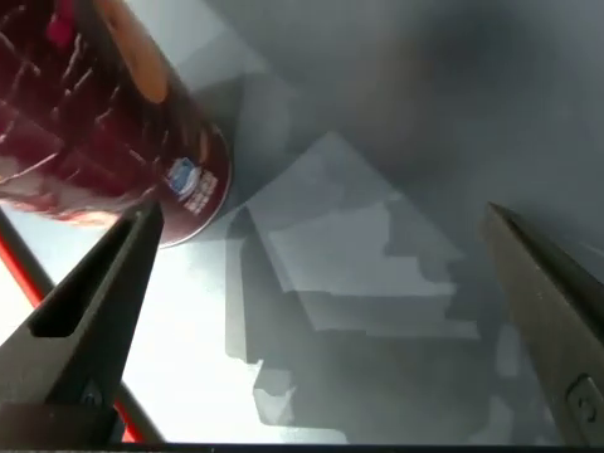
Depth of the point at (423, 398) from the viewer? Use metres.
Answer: Around 0.165 m.
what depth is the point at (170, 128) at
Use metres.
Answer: About 0.125 m from the camera.
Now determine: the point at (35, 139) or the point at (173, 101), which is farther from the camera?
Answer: The point at (173, 101) is the farther one.
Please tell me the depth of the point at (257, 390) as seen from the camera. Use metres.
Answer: Around 0.169 m.
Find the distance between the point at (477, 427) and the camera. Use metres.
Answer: Approximately 0.162 m.
